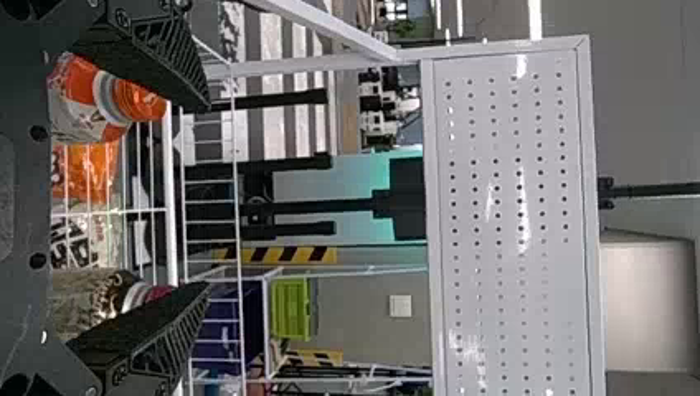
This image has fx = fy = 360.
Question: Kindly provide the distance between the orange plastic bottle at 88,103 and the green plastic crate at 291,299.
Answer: 1.702 m

